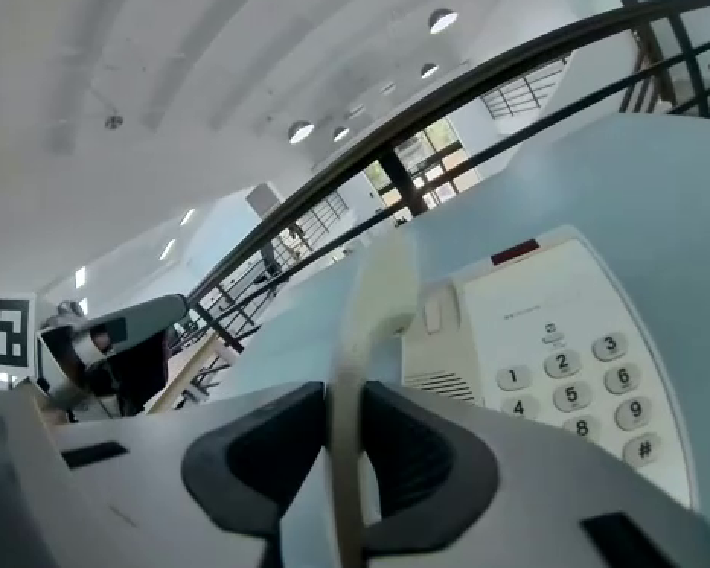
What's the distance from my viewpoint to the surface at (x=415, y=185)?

0.69 metres

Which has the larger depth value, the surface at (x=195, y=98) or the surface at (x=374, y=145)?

The surface at (x=195, y=98)

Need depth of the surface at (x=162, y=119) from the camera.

2.40 metres

